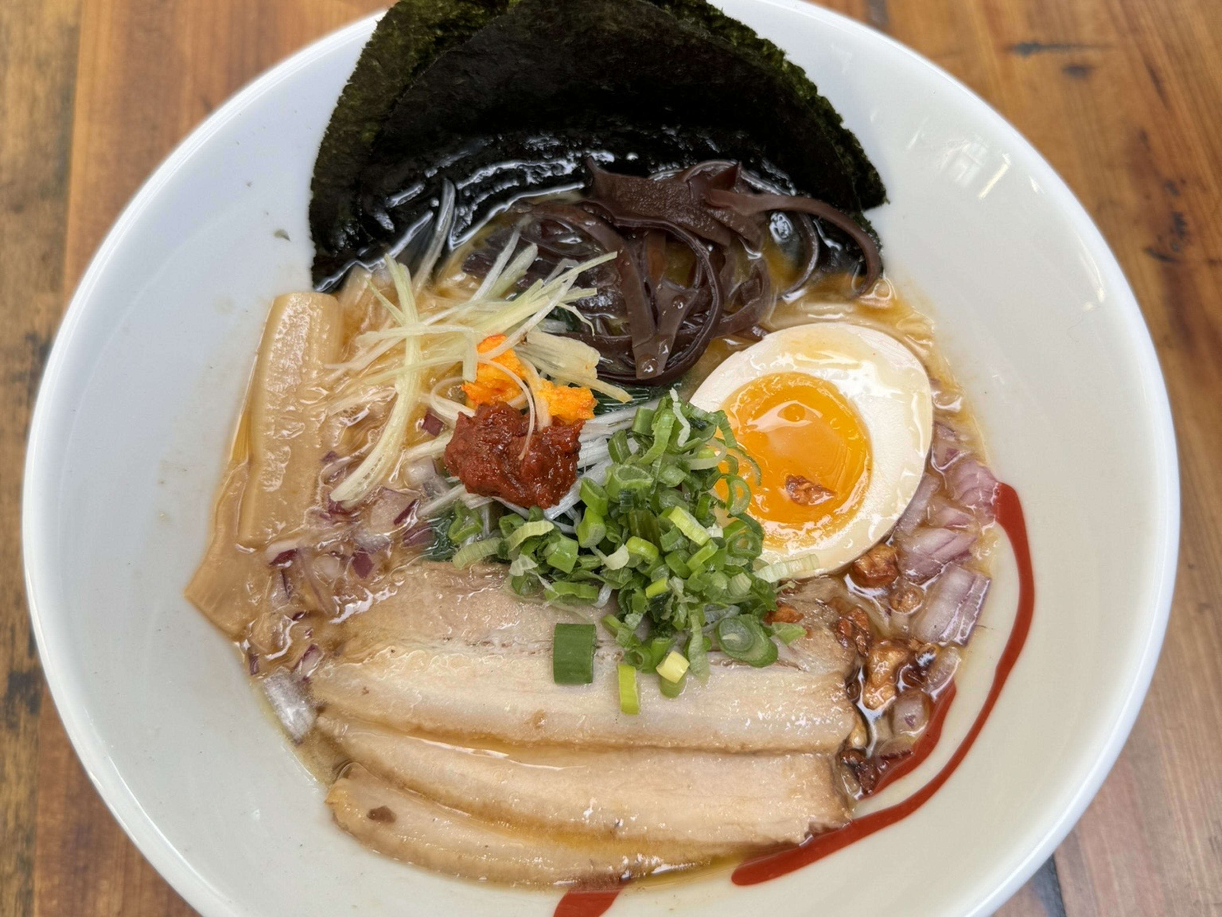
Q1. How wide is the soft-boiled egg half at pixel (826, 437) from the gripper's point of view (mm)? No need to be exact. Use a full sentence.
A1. Width-wise, the soft-boiled egg half at pixel (826, 437) comes in at 52 mm.

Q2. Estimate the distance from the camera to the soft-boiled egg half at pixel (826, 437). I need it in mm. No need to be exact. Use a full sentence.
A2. Seen from the camera, the soft-boiled egg half at pixel (826, 437) lies at a depth of 191 mm.

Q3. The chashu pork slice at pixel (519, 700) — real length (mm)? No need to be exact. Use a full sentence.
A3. From one end to the other, the chashu pork slice at pixel (519, 700) is roughly 100 mm.

